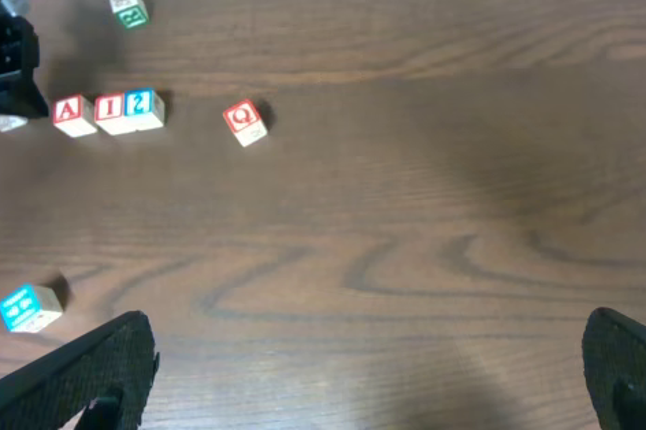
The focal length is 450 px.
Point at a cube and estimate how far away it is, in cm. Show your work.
Location: (29, 308)
Endpoints: (17, 291), (43, 328)
Size in the image = sqrt((43 - 17)^2 + (328 - 291)^2) = 45 px
Actual size ≈ 4.1 cm
Distance = focal length * actual size / size in the image = 450 * 4.1 / 45 = 41.0 cm
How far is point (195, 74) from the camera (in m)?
0.504
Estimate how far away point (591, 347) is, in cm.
9.0
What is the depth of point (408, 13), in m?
0.519
